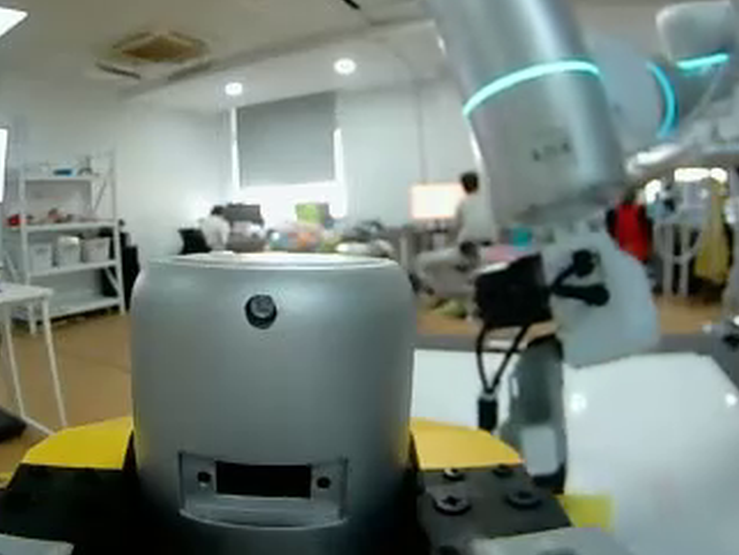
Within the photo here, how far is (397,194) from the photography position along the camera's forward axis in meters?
5.192

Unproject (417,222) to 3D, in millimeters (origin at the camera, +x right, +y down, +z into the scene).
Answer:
(490, -543, 4869)

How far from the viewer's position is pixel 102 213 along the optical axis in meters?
4.689

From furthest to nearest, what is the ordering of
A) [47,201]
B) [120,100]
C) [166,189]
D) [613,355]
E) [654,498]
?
1. [166,189]
2. [120,100]
3. [47,201]
4. [654,498]
5. [613,355]

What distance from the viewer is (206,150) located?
5.741m

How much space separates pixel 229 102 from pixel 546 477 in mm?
5914

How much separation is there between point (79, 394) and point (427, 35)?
3.899 m

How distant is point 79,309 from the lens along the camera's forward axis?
403.5 centimetres

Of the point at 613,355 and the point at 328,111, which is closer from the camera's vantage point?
the point at 613,355

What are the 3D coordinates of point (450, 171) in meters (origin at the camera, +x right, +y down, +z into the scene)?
(0.868, -1.089, 5.023)

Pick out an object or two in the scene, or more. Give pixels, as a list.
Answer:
- probe [270,360]

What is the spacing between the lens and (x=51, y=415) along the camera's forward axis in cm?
208.0

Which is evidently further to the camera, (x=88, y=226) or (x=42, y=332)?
(x=88, y=226)

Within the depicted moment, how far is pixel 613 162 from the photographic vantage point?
0.839 feet

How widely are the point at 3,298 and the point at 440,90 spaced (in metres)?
4.571

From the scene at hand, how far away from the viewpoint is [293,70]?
4.609m

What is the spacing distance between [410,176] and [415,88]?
0.958 m

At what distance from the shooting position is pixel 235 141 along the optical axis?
221.72 inches
